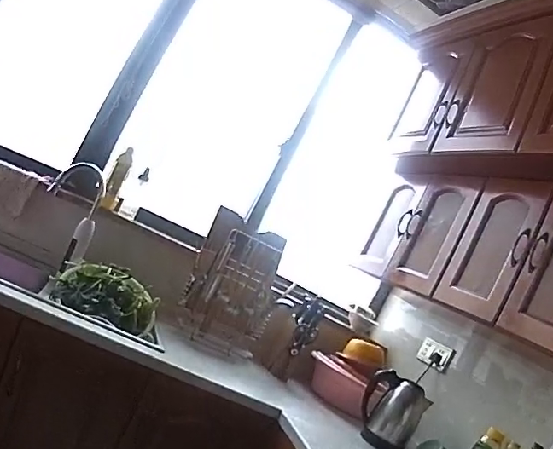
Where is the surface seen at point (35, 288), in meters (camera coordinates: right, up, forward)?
(-0.674, -0.158, 1.368)

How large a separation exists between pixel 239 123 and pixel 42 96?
759 millimetres

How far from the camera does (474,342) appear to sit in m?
1.63

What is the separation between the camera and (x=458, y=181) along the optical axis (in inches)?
64.32

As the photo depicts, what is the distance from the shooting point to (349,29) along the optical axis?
2149mm

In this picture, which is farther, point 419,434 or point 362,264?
point 362,264

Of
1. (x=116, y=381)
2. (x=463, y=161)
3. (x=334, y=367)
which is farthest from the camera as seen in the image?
(x=334, y=367)

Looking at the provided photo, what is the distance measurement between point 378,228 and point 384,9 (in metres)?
0.94

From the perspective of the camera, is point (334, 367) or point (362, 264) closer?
point (334, 367)

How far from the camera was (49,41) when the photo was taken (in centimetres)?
181.7

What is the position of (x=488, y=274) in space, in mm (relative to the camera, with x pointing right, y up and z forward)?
(561, -108, 1318)

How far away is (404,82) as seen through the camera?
82.53 inches

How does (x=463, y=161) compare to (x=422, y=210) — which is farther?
(x=422, y=210)

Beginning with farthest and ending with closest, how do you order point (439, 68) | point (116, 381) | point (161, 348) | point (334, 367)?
point (439, 68)
point (334, 367)
point (161, 348)
point (116, 381)

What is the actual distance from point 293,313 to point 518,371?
0.76 meters

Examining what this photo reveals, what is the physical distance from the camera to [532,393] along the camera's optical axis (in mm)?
1301

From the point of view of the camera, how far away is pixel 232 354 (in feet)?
5.54

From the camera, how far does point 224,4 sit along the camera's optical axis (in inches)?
79.04

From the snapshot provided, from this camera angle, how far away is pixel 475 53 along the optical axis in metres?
1.67

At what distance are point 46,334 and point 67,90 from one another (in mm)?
1070

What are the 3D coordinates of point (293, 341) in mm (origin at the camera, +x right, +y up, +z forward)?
(57, -387, 1728)

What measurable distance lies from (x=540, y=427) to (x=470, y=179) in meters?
0.77

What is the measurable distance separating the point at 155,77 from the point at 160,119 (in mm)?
170
